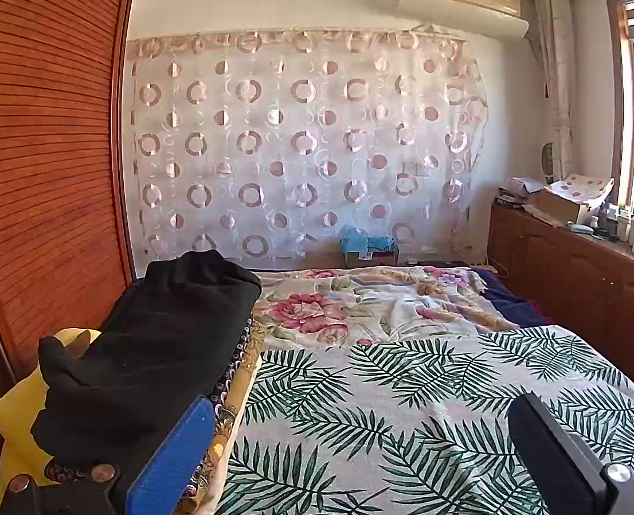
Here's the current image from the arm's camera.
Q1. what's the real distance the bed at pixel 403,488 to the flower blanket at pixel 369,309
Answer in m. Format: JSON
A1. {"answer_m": 0.94}

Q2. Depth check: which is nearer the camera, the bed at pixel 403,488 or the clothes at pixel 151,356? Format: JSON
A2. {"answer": "bed"}

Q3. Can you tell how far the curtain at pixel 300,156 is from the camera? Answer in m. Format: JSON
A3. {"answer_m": 2.03}

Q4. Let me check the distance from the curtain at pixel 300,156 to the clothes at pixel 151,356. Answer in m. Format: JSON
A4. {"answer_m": 1.85}

